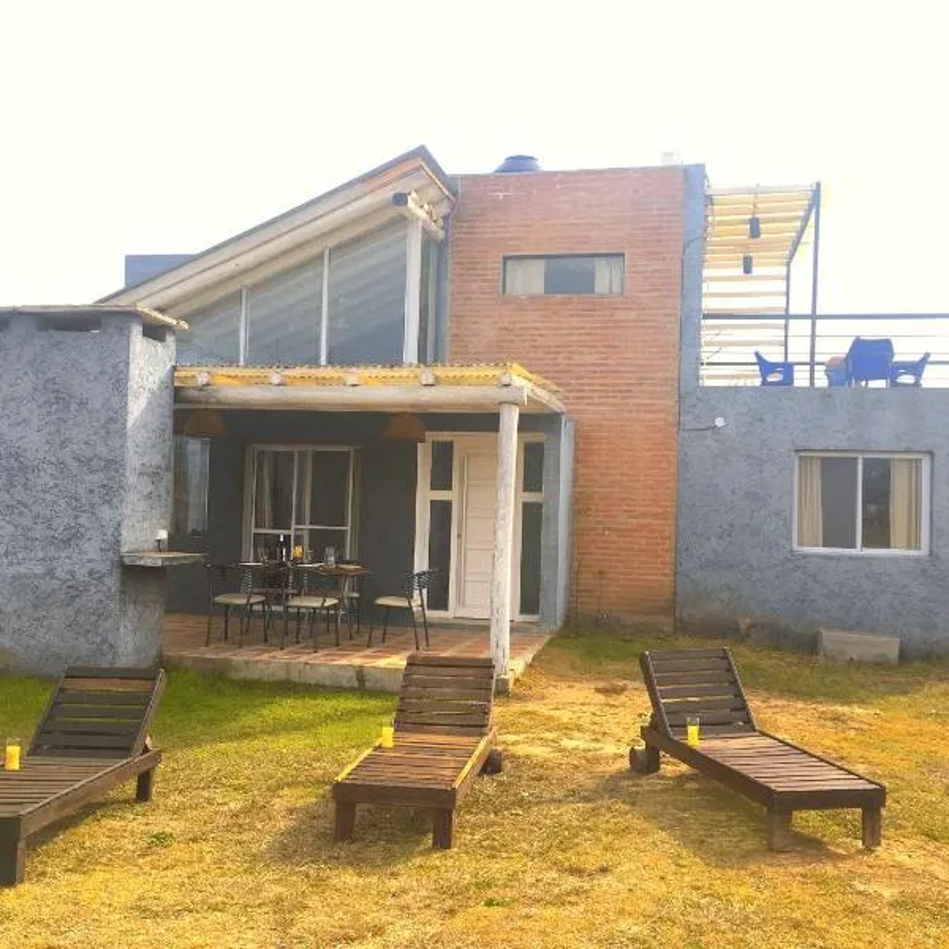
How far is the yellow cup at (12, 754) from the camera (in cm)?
558.6
